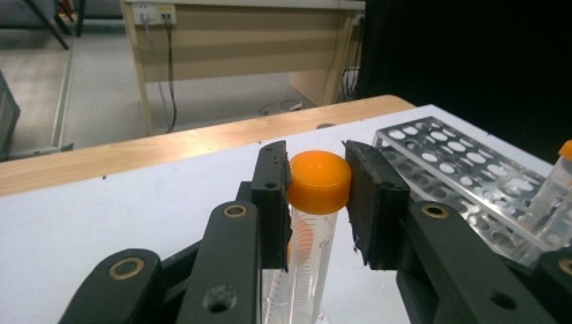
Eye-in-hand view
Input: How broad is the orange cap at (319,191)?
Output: Around 2.0 centimeters across.
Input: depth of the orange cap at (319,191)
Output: Looks like 9.7 centimeters.
